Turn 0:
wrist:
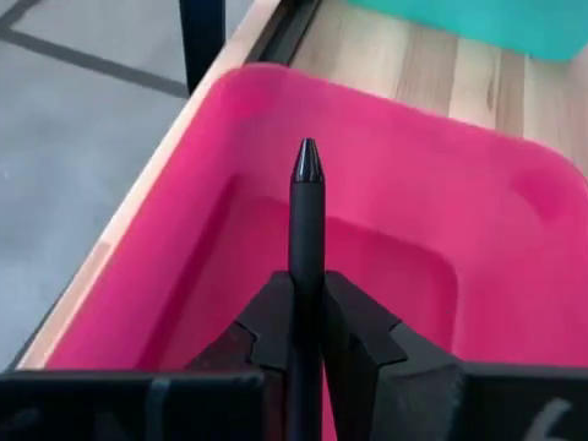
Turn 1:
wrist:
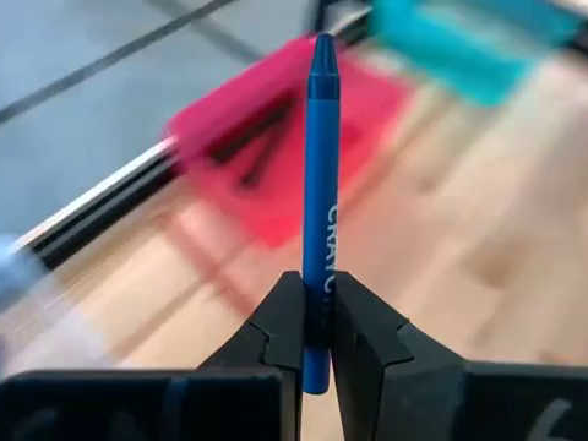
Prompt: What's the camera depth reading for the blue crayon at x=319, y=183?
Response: 89 mm.

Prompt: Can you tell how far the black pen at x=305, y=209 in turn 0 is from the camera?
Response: 100 mm.

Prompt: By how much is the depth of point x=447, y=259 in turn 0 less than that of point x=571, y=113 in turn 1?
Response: 271 mm.

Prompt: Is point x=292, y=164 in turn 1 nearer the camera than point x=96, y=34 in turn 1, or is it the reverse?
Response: Point x=292, y=164 in turn 1.

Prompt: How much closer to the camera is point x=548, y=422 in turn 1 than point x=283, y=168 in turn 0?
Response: 130 mm.

